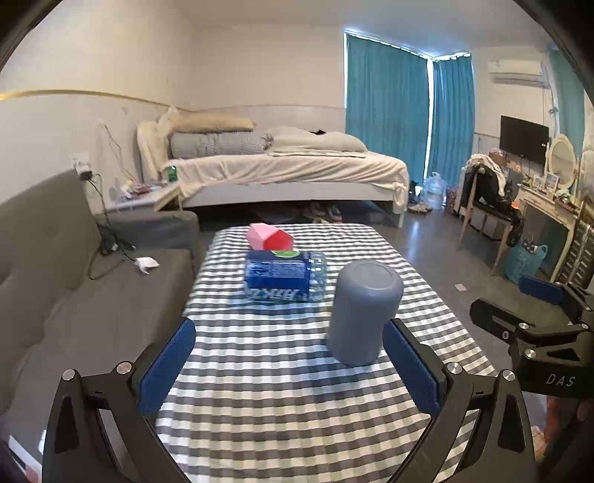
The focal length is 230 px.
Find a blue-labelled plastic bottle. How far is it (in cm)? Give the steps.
Position in the image: (283, 277)
Edges: (243, 275), (326, 277)
Apparent size = sqrt((326 - 243)^2 + (277 - 275)^2) = 83 px
Actual size ≈ 11.0 cm
Depth = focal length * actual size / apparent size = 230 * 11.0 / 83 = 30.5 cm
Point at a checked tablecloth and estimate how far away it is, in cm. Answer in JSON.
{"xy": [281, 390], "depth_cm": 20.2}
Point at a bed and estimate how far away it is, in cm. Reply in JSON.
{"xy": [281, 167], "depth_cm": 158.8}
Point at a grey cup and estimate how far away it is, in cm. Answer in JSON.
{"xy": [364, 312], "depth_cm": 19.5}
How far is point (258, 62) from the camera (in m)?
2.285
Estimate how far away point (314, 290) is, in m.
0.300
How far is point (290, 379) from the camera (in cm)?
21.4
